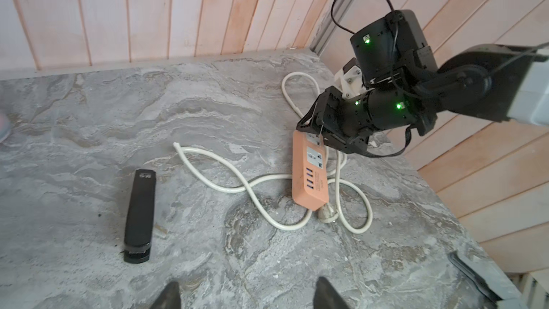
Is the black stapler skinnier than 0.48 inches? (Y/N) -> N.
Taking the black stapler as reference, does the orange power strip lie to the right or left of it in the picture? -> right
